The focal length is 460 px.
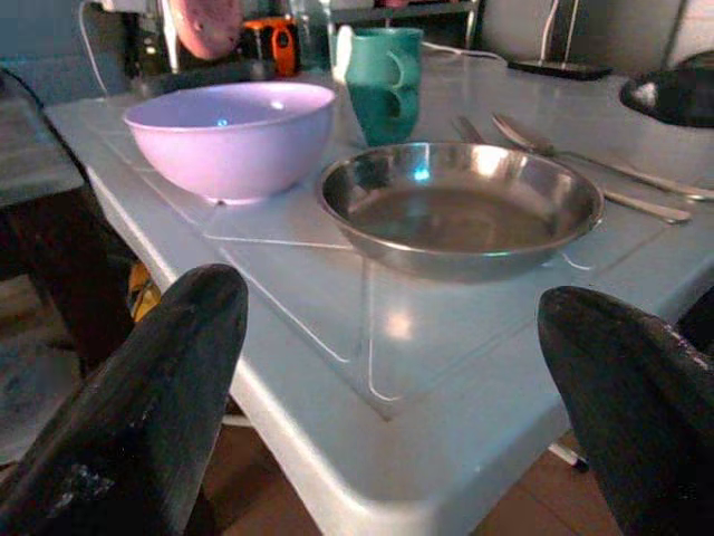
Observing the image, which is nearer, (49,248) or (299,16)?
(49,248)

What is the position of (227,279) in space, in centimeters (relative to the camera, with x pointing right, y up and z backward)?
(-2.7, -0.2, -9.0)

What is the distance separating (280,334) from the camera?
8.03 inches

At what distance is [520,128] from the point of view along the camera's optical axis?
408 millimetres

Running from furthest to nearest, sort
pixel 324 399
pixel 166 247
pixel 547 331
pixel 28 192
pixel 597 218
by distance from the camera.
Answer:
pixel 28 192, pixel 166 247, pixel 597 218, pixel 324 399, pixel 547 331

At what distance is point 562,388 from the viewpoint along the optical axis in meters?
0.092

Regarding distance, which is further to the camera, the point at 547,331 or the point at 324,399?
the point at 324,399

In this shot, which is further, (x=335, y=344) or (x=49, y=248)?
(x=49, y=248)

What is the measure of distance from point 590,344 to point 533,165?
24.4cm

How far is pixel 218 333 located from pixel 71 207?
16.70 inches

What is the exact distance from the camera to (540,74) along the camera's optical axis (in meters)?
0.748

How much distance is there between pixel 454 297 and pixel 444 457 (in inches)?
3.58

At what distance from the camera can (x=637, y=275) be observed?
0.238m

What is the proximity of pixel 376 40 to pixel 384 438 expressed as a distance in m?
0.306

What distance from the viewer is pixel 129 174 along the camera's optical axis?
389 mm

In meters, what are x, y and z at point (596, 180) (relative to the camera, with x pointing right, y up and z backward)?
(0.180, 0.068, -0.345)

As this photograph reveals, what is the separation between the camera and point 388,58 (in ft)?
1.170

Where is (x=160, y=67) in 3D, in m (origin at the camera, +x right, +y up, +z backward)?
(-0.334, 0.336, -0.752)

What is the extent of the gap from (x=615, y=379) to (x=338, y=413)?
0.110m

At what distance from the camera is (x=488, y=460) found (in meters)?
0.148

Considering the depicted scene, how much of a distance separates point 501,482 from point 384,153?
220mm

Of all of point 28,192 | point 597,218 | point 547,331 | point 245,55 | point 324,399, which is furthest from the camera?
point 245,55

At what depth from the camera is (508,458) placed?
15.4 centimetres
